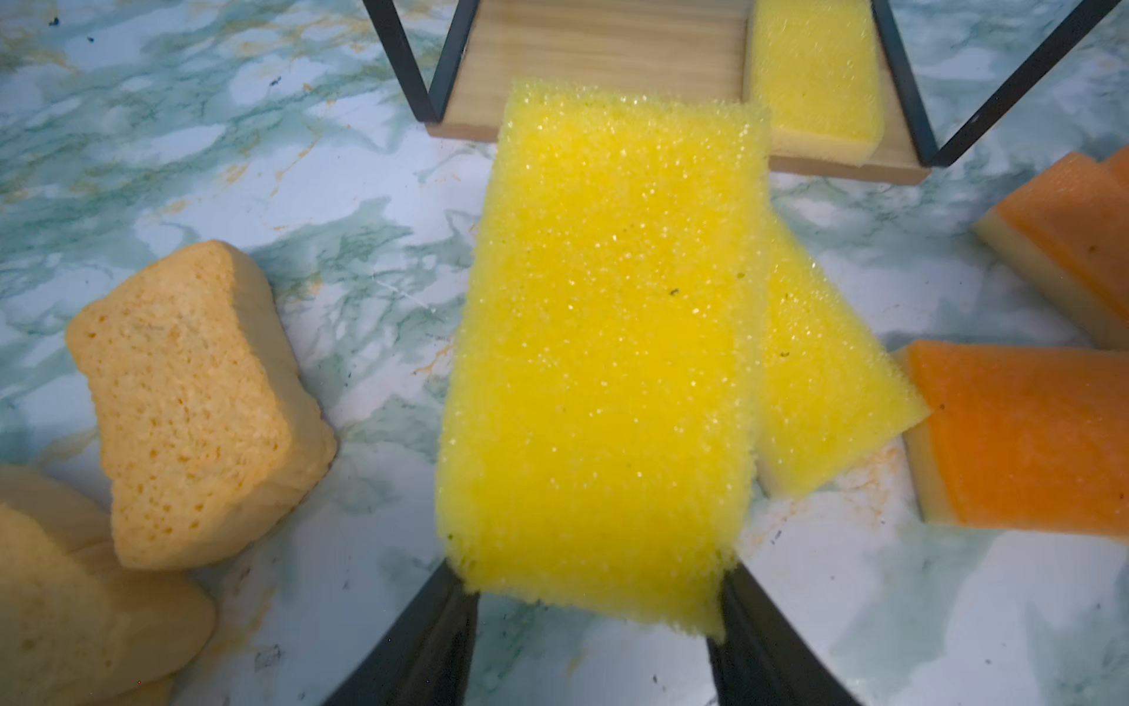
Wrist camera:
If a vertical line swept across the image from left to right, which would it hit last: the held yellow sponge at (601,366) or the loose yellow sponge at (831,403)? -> The loose yellow sponge
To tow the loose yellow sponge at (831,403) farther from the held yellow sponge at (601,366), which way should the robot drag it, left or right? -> Right
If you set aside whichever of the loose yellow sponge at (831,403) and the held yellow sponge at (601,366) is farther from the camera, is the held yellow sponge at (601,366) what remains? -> Yes
